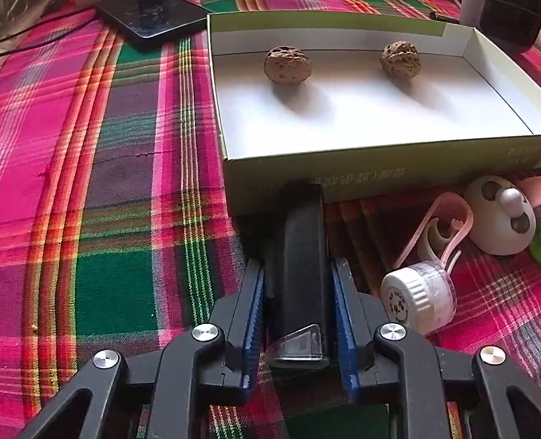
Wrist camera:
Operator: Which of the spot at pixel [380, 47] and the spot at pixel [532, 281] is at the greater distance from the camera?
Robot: The spot at pixel [380, 47]
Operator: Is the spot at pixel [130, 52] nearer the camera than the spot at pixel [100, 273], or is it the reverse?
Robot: The spot at pixel [100, 273]
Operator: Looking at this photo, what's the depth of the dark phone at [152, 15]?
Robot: Roughly 9.9 inches
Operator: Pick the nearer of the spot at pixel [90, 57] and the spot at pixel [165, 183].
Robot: The spot at pixel [165, 183]
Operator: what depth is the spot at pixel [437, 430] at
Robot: Roughly 1.9 inches
